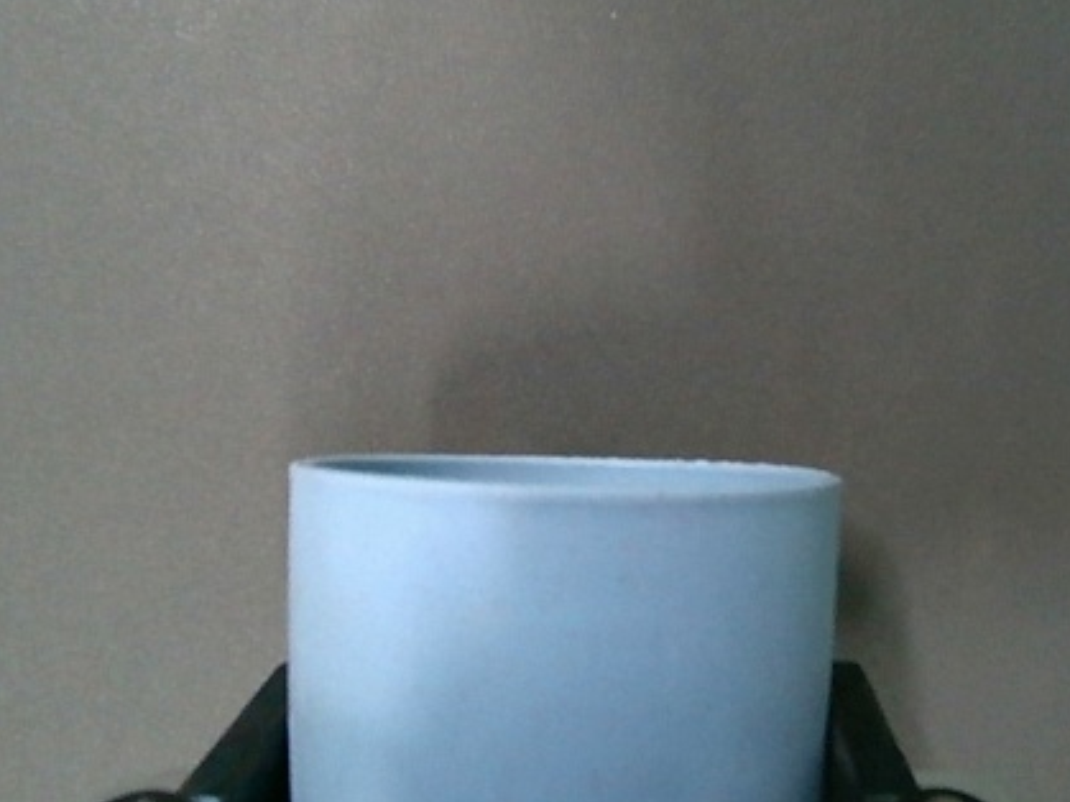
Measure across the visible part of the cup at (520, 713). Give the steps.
Physical size: about 6.7 cm
Opposite edges: (289, 713), (826, 713)
Size in pixels = 826 - 289 = 537 px
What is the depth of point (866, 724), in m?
0.13
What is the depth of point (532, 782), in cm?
10.8
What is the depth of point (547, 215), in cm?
18.4
